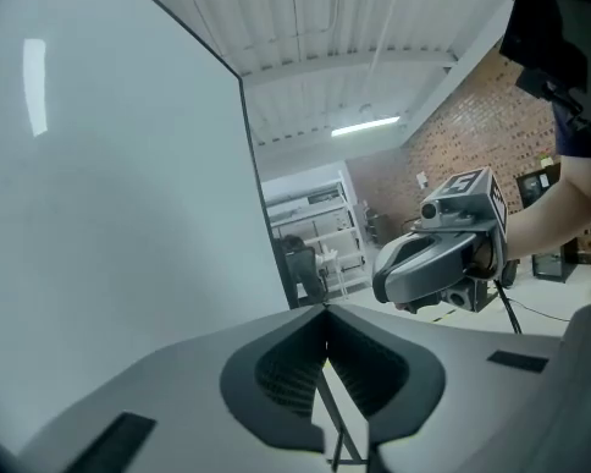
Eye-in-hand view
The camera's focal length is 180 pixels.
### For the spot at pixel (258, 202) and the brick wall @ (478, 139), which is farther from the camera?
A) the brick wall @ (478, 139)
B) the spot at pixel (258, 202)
A

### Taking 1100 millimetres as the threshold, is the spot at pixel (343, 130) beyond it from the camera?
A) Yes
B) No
A

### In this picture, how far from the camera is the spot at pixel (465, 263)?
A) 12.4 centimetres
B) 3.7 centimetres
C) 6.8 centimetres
A

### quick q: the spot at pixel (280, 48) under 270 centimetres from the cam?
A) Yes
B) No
A

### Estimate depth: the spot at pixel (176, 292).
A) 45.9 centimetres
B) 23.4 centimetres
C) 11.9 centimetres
B

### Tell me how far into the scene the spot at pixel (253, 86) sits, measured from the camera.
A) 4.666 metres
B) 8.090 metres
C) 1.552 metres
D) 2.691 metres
C

